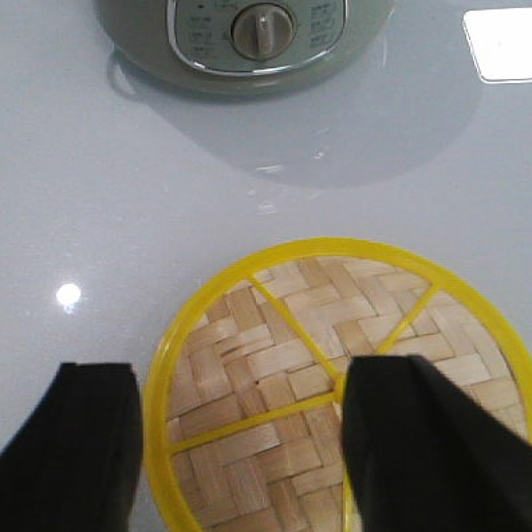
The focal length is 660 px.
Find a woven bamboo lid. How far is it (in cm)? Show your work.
Position in the image: (244, 389)
Edges: (157, 499), (488, 303)
Span in pixels = √((488 − 157)² + (499 − 303)²) = 385 px
Real span ≈ 22.2 cm
Distance = focal length × real span / span in pixels = 660 × 22.2 / 385 = 38.1 cm
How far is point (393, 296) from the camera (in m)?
0.395
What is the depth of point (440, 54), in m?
0.541
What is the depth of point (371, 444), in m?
0.088
